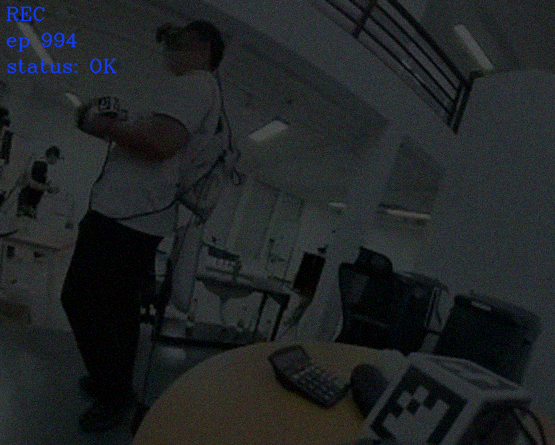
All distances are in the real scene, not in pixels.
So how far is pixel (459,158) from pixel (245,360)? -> 3.22 m
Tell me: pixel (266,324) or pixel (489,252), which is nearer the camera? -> pixel (489,252)
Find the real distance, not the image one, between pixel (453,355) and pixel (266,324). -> 1.71 m
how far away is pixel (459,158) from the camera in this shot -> 2.81 m
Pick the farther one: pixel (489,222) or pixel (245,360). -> pixel (489,222)
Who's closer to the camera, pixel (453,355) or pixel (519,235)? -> pixel (453,355)
